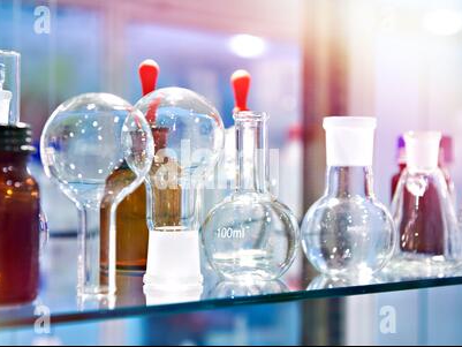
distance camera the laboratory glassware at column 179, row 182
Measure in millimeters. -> 723 millimeters
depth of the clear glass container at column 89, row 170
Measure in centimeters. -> 66.2 centimeters
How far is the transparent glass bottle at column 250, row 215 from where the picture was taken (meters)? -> 0.737 meters
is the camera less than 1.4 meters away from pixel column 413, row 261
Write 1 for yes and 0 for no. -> 1
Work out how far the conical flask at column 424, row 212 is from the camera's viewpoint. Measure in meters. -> 0.829 meters
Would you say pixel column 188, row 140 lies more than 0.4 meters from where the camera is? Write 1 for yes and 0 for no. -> 1
